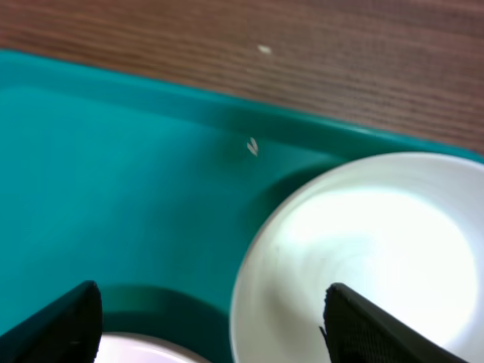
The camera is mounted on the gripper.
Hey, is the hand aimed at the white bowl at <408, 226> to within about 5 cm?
No

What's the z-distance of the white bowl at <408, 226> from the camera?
14.9 cm

